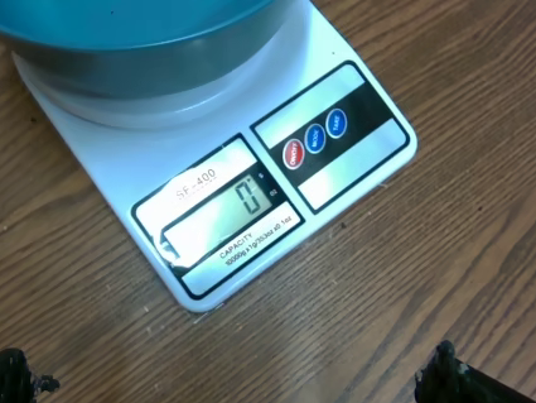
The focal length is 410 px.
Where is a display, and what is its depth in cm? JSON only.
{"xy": [236, 206], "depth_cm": 20.3}
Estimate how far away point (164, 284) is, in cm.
21.2
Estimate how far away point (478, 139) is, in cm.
23.3
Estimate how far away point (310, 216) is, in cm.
20.6
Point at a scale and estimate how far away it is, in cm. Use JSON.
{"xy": [227, 163], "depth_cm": 20.5}
